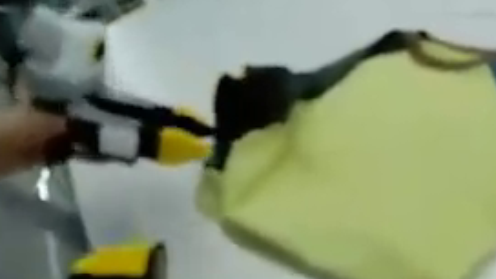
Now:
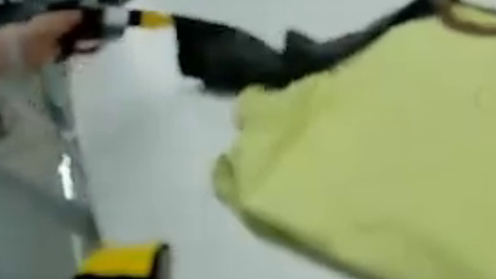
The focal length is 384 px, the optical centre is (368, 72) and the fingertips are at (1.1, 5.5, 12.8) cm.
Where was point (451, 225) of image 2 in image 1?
[407, 236]
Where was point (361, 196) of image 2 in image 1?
[331, 211]
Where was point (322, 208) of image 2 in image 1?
[298, 221]
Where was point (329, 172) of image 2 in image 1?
[303, 190]
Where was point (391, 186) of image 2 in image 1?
[357, 203]
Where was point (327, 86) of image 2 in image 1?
[303, 114]
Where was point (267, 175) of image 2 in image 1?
[248, 192]
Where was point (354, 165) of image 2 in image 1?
[325, 184]
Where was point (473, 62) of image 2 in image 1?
[436, 94]
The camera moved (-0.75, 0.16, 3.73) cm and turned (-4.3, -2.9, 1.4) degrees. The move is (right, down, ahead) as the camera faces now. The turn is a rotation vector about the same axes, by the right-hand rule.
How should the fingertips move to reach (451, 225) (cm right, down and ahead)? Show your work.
In image 1: (407, 236)
Lens distortion: too large to triangulate
Depth ≈ 21.8 cm
Right of the camera ≈ 5.1 cm
Down from the camera ≈ 9.4 cm
Offset = (right, down, depth) − fingertips = (5.1, 9.4, 21.8) − (1.1, 5.5, 12.8) = (4.0, 3.9, 9.0) cm
Between the fingers? no
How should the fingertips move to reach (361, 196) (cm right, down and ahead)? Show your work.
In image 1: (331, 211)
Lens distortion: too large to triangulate
Depth ≈ 25.6 cm
Right of the camera ≈ -0.5 cm
Down from the camera ≈ 8.6 cm
Offset = (right, down, depth) − fingertips = (-0.5, 8.6, 25.6) − (1.1, 5.5, 12.8) = (-1.6, 3.1, 12.8) cm
Between the fingers? no
